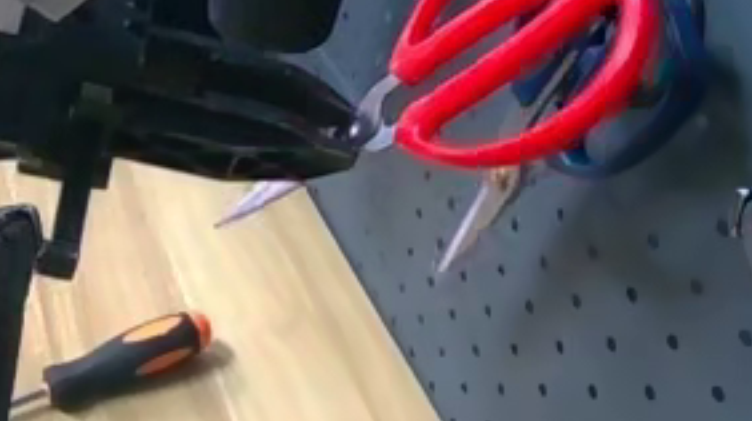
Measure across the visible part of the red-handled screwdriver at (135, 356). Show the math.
Actual size ~ 8.8 cm
Endpoints: (42, 399), (210, 323)
Apparent size = sqrt((210 - 42)**2 + (399 - 323)**2) = 184 px
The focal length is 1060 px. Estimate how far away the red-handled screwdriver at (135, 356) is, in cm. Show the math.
Distance = focal length * actual size / apparent size = 1060 * 8.8 / 184 = 50.7 cm
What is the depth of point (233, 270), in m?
0.59
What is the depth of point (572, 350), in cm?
39.7
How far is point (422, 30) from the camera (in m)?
0.34
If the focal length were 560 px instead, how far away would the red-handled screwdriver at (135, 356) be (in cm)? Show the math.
Distance = focal length * actual size / apparent size = 560 * 8.8 / 184 = 26.8 cm
